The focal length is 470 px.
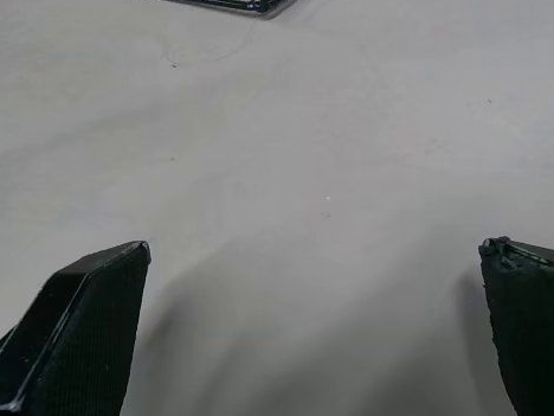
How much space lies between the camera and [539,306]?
7.8cm

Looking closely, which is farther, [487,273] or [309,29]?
[309,29]

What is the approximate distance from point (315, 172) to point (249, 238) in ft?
0.108

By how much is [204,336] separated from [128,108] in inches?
4.19

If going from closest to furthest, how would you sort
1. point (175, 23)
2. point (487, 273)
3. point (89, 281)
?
point (89, 281), point (487, 273), point (175, 23)

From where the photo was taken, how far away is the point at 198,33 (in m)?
0.222

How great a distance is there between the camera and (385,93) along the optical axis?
6.87 inches

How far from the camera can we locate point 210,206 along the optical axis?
0.456 feet

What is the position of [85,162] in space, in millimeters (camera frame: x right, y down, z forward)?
(-65, -15, 159)

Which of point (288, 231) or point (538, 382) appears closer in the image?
point (538, 382)

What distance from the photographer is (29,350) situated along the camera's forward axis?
6.1 centimetres

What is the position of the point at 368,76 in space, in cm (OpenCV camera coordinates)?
(3.6, -5.1, 18.3)

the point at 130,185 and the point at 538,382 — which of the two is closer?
the point at 538,382

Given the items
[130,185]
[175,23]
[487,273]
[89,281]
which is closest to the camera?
[89,281]

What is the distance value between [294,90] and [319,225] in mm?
70

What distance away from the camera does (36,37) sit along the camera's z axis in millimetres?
231

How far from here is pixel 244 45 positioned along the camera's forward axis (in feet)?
0.689

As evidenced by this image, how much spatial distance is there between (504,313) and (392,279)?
0.032 metres

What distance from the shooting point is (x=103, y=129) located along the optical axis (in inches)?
6.75

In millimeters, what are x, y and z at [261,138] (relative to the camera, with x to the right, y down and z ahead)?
(-5, -24, 161)

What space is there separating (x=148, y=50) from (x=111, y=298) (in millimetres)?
162

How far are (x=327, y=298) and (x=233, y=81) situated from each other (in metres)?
0.107

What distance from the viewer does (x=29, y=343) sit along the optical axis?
0.203ft
